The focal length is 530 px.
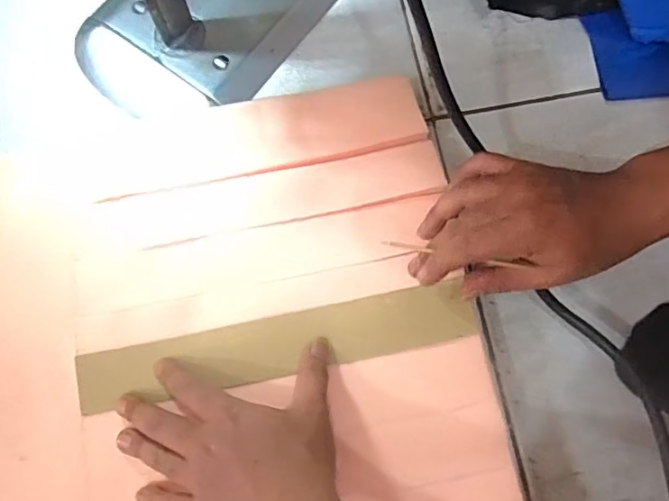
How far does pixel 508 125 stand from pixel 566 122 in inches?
2.13

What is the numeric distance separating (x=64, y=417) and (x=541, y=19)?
54.0 cm

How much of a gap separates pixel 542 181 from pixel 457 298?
4.14 inches

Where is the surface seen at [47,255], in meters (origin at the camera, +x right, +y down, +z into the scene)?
(-0.223, 0.004, 0.410)

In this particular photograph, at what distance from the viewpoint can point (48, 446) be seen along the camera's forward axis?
37.9 centimetres

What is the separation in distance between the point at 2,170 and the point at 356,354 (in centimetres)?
33.5

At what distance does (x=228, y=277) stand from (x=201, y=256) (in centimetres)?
2.7

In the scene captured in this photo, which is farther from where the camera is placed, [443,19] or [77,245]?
[443,19]

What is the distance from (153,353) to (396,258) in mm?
196

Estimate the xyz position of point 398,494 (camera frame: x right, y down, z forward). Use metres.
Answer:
(0.044, 0.170, 0.367)

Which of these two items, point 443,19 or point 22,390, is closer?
point 22,390

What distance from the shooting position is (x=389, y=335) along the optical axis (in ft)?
1.305

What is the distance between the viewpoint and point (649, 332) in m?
0.433

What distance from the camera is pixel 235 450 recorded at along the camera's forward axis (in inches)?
12.37

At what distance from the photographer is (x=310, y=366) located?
0.368 metres

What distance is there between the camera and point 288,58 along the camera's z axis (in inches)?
19.73

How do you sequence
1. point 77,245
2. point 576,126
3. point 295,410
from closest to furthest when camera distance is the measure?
point 295,410 → point 77,245 → point 576,126

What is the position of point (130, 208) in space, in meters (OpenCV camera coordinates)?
(-0.163, -0.033, 0.420)

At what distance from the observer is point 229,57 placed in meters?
0.493

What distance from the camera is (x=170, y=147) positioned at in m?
0.450

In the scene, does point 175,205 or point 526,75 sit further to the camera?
point 526,75

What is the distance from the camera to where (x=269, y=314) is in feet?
1.308

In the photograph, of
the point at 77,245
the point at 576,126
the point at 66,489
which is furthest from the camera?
the point at 576,126
